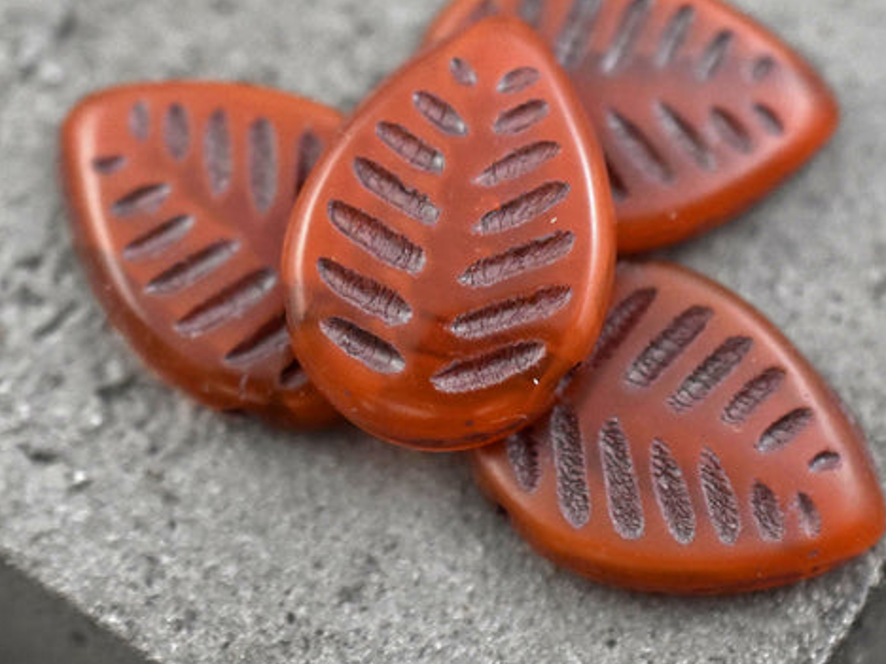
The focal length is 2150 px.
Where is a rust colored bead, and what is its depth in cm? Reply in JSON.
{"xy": [455, 246], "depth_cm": 8.3}
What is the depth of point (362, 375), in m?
0.081
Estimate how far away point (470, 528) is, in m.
0.088
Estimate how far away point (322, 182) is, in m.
0.084
